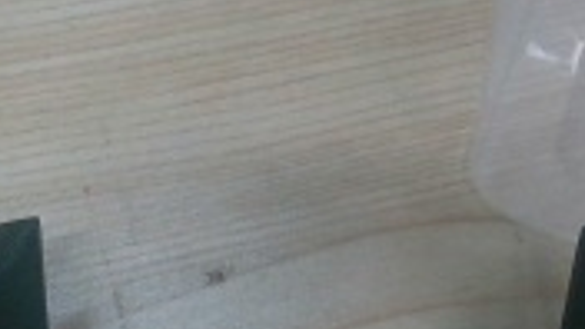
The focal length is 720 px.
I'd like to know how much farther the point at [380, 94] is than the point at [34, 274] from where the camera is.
Approximately 48 mm

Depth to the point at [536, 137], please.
Approximately 130 mm

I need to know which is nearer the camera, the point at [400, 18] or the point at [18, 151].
The point at [18, 151]

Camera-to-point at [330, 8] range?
Approximately 145 mm

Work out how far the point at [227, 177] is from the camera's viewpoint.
Approximately 122 mm

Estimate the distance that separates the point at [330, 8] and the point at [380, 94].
Approximately 22 mm

